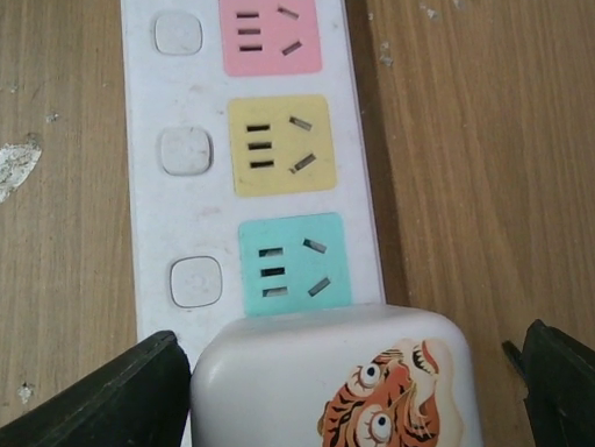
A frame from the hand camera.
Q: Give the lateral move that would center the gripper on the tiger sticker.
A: right 0.6 cm
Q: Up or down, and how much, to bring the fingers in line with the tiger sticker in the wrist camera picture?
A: down 0.4 cm
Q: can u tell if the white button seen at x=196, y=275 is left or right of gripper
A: left
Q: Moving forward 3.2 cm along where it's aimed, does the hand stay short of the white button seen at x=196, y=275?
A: yep
